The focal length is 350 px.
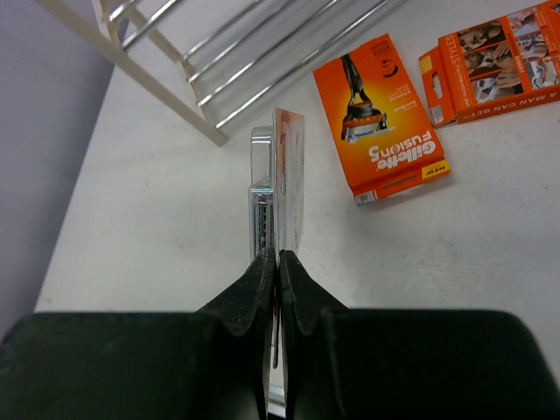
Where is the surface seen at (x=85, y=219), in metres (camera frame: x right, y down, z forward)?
(-0.328, 0.018, 0.580)

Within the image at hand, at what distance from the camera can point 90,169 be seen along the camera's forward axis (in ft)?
2.03

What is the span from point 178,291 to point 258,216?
315 mm

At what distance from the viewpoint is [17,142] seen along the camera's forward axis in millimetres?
575

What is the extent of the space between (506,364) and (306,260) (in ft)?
1.18

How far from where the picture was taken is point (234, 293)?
93 millimetres

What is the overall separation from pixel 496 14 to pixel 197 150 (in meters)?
0.41

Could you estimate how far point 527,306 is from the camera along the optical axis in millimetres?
287

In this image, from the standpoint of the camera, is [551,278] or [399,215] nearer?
[551,278]

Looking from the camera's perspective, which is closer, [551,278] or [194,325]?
[194,325]

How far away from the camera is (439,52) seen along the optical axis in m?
0.38

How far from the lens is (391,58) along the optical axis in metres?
0.39

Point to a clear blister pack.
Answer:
(285, 175)

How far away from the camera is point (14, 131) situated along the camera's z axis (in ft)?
1.87

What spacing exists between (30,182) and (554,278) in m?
0.74

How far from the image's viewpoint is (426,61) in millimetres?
389

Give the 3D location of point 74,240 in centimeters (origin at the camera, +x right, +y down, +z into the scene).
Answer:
(-34.2, 5.3, 57.4)

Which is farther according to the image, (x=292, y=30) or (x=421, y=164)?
(x=292, y=30)
